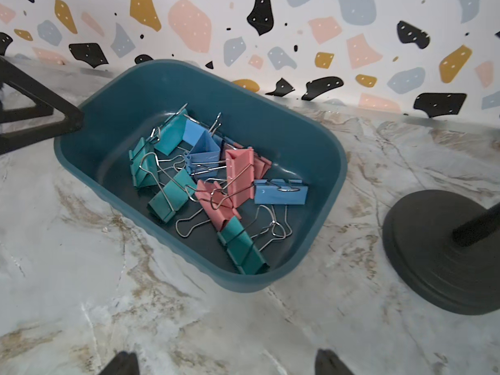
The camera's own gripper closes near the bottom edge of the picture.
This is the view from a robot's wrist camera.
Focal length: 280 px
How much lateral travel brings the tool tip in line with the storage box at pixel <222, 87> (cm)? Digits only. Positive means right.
-0.6
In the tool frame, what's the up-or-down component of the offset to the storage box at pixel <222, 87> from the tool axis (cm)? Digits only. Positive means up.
6.4
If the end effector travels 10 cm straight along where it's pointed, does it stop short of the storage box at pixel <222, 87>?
Yes.
